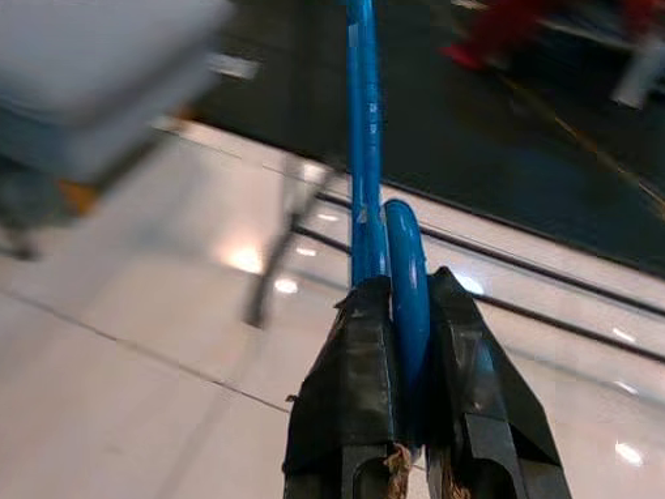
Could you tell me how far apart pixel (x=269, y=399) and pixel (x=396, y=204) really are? 823 millimetres
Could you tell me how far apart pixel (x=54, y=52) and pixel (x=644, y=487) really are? 1192 millimetres
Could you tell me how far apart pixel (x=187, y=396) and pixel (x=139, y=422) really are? 79 millimetres
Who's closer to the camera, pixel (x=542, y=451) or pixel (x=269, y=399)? pixel (x=542, y=451)
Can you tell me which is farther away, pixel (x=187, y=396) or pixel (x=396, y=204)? pixel (x=187, y=396)
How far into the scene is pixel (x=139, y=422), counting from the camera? 834 millimetres
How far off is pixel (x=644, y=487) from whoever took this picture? 859 millimetres
